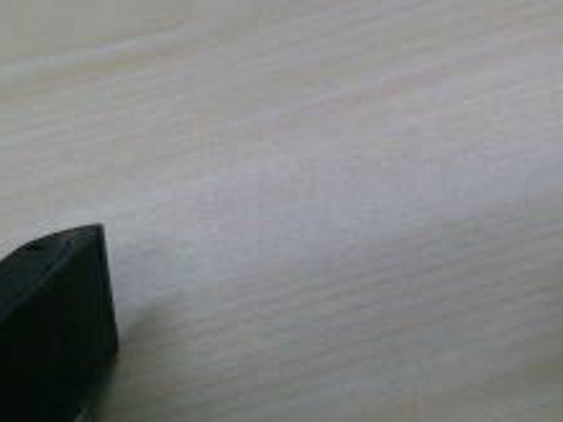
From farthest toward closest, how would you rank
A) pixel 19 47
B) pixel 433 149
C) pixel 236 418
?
pixel 19 47
pixel 433 149
pixel 236 418

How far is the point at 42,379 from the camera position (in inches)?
2.86

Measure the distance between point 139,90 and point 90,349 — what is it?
0.216ft

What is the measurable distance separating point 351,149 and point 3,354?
75 millimetres

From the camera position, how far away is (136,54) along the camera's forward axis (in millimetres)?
134

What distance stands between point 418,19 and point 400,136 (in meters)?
0.035

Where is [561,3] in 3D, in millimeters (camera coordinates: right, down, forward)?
(68, -51, 130)

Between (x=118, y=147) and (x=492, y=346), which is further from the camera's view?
(x=118, y=147)

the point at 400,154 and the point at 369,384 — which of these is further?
the point at 400,154

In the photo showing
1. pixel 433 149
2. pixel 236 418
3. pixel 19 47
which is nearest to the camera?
pixel 236 418

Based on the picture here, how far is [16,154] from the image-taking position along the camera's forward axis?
0.124 meters

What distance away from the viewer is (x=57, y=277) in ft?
0.248

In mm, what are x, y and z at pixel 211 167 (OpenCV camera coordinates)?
(-14, -9, 118)

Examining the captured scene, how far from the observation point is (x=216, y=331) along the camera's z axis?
10.2cm

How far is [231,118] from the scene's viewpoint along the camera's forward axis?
123mm

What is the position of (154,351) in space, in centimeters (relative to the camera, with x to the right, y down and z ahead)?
(-2.2, 2.5, 10.1)

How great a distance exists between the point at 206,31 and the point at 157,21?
0.042ft

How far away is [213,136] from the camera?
4.77 inches

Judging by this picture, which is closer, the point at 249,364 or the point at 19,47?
the point at 249,364

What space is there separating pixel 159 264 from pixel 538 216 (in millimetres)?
75

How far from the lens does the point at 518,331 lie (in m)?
0.096

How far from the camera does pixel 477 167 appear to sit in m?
0.112
